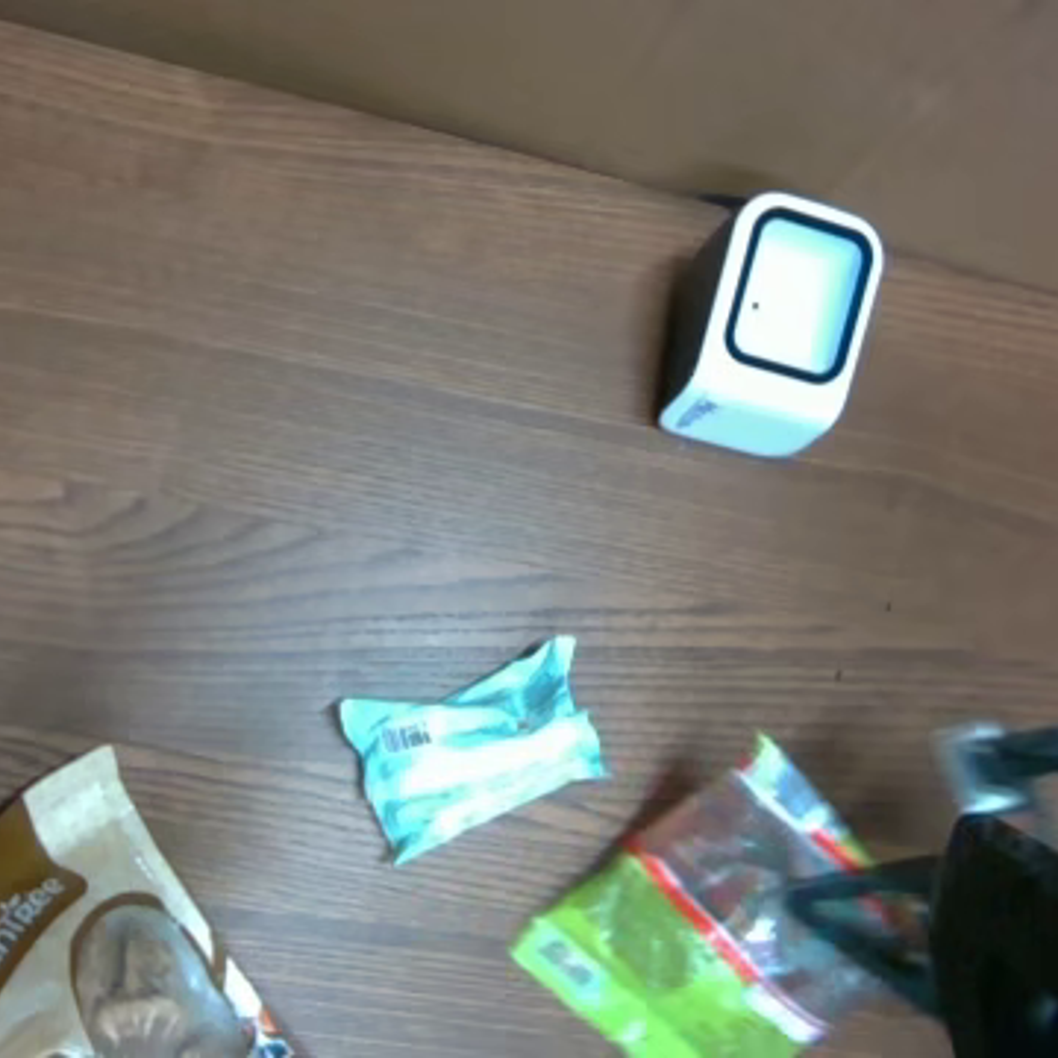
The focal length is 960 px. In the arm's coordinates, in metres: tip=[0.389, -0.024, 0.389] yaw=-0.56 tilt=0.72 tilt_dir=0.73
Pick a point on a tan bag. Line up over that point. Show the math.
Tan bag: at (74, 968)
Where the gripper would land: (224, 775)
Offset right in the picture ≈ -0.060 m
Offset up in the picture ≈ -0.080 m
Picture right, in the arm's axes = (cos(yaw), sin(yaw)) = (cos(-0.56), sin(-0.56)) = (0.847, -0.531)
Picture up, in the arm's axes = (-sin(yaw), cos(yaw)) = (0.531, 0.847)
Move = offset right * picture right + offset up * picture up = -0.060 * (0.847, -0.531) + (-0.080) * (0.531, 0.847) = (-0.093, -0.036) m
New position = tip + move = (0.389, -0.024) + (-0.093, -0.036) = (0.296, -0.060) m
Distance to move = sqrt((-0.093)^2 + (-0.036)^2) = 0.100 m
Lined up to begin with (within 0.02 m)? 0.100 >= 0.02, so no
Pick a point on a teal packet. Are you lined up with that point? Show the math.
Teal packet: at (474, 753)
Where the gripper would land: (224, 775)
Offset right in the picture ≈ 0.126 m
Offset up in the picture ≈ 0.012 m
Picture right, in the arm's axes = (cos(yaw), sin(yaw)) = (cos(-0.56), sin(-0.56)) = (0.847, -0.531)
Picture up, in the arm's axes = (-sin(yaw), cos(yaw)) = (0.531, 0.847)
Move = offset right * picture right + offset up * picture up = 0.126 * (0.847, -0.531) + 0.012 * (0.531, 0.847) = (0.113, -0.057) m
New position = tip + move = (0.389, -0.024) + (0.113, -0.057) = (0.502, -0.081) m
Distance to move = sqrt(0.113^2 + (-0.057)^2) = 0.127 m
Lined up (within 0.02 m)? 0.127 >= 0.02, so no
